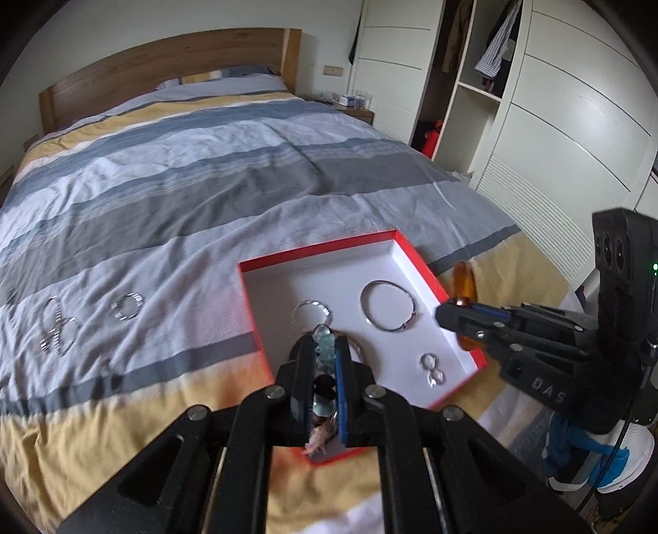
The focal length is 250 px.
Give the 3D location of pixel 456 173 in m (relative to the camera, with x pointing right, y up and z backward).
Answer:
(0.825, 0.652, -1.346)

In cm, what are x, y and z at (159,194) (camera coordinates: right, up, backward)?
(-31.0, 15.4, -37.8)

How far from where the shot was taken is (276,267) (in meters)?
0.274

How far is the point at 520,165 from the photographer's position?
81.9 cm

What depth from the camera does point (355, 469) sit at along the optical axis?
16.7 centimetres

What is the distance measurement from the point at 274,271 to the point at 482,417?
0.277 meters

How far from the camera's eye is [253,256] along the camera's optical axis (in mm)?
307

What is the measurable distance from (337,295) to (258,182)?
265 mm

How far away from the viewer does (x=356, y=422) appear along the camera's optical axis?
0.068 metres

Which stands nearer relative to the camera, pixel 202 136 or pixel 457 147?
pixel 202 136

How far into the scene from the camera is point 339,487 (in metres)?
0.157

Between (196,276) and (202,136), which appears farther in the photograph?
(202,136)

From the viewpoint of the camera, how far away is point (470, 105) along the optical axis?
3.617 ft

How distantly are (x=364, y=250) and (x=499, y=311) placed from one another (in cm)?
19.8

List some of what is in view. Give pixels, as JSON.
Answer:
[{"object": "bedside table", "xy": [354, 112]}, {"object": "silver bangle", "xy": [389, 306]}, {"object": "red box", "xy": [253, 304]}, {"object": "wooden headboard", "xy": [165, 70]}, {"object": "thin ring", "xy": [311, 308]}, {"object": "silver chain", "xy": [58, 327]}]

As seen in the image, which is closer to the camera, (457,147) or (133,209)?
(133,209)

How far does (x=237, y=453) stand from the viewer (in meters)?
0.051

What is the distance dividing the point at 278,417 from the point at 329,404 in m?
0.031
